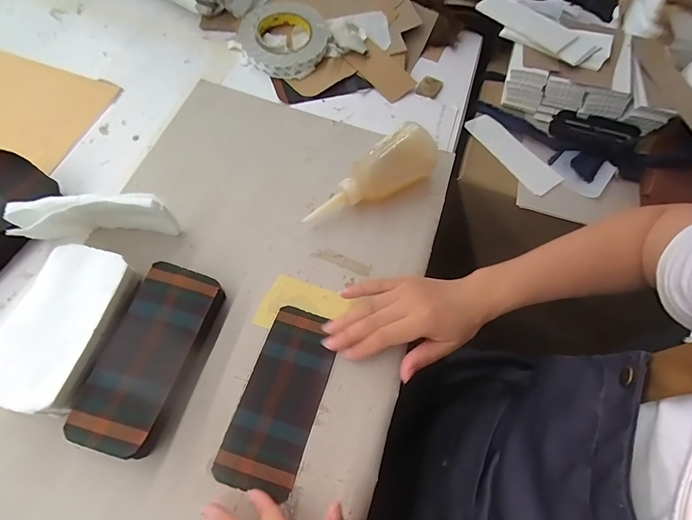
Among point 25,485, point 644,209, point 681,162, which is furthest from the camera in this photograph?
point 681,162

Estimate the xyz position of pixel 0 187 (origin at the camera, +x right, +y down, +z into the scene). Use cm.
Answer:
(-35.9, -7.5, 39.0)

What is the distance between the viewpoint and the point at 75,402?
1.062 feet

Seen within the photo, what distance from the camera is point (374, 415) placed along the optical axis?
352mm

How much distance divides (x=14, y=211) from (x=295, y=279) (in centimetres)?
27.1

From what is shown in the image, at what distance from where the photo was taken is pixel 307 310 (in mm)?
397

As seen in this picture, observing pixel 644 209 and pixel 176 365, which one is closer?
pixel 176 365

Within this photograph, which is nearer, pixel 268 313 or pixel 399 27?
pixel 268 313

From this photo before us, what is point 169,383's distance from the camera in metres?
0.333

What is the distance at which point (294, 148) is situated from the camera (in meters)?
0.491

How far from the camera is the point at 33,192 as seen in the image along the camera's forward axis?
400mm

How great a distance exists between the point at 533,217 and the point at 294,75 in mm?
389

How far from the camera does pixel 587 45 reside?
21.66 inches

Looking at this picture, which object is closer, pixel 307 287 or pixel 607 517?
pixel 607 517

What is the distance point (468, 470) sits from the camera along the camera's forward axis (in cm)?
38.5

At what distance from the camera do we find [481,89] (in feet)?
2.069

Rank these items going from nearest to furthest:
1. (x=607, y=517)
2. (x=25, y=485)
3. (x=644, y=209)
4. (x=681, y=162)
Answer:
1. (x=607, y=517)
2. (x=25, y=485)
3. (x=644, y=209)
4. (x=681, y=162)

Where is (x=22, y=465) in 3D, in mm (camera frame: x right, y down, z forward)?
(-275, 175, 319)

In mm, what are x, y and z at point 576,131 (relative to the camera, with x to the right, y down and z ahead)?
(332, -186, 542)

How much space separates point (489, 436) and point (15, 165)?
0.576 metres

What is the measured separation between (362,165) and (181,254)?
8.82 inches

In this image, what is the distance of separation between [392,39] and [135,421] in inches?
22.57

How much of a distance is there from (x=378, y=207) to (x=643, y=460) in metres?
0.312
